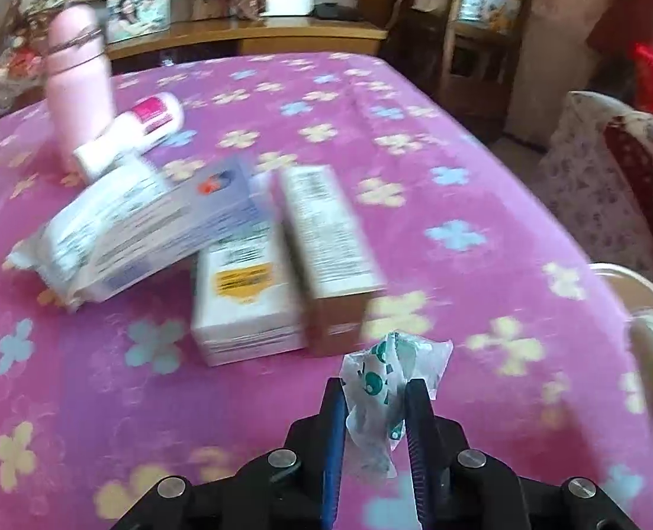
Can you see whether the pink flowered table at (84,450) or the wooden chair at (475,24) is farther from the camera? the wooden chair
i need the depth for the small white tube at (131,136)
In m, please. 0.29 m
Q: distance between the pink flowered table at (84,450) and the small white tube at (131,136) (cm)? 27 cm
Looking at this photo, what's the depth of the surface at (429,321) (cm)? 21 cm
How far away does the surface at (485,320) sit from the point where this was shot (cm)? 21 cm
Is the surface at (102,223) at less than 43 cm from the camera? yes
